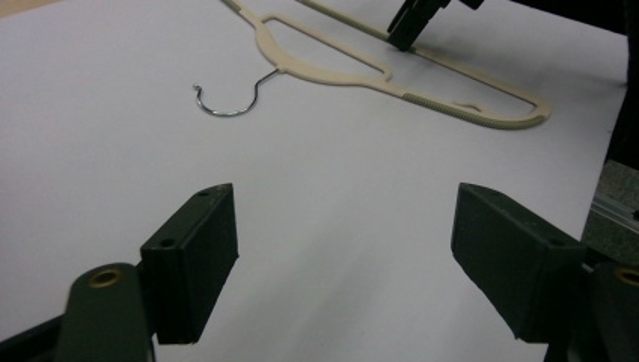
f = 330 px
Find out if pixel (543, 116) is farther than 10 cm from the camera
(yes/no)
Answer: Yes.
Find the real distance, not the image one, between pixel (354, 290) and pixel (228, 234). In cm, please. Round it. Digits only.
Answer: 11
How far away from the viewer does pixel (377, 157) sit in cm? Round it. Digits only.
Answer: 24
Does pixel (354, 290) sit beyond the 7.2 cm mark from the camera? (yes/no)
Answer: Yes.
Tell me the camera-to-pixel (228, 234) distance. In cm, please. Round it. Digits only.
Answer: 9
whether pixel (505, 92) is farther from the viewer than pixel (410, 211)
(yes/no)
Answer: Yes.
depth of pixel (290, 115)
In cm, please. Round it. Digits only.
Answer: 26
